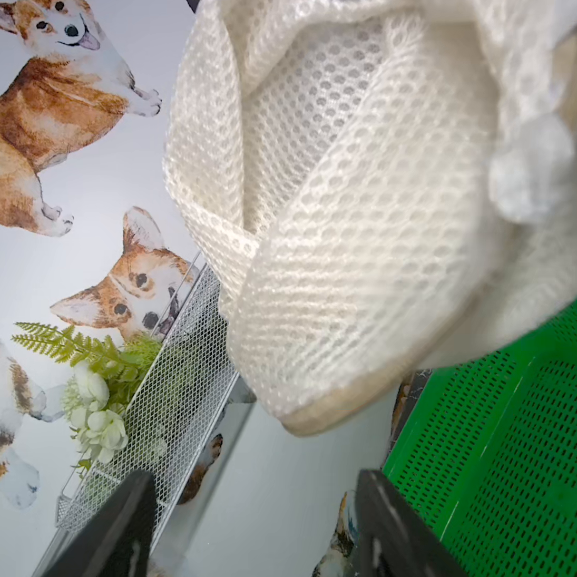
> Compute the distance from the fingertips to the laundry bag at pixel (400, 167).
3.3 inches.
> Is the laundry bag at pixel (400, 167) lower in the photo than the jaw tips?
No.
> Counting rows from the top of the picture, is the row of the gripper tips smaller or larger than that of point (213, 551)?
Smaller.
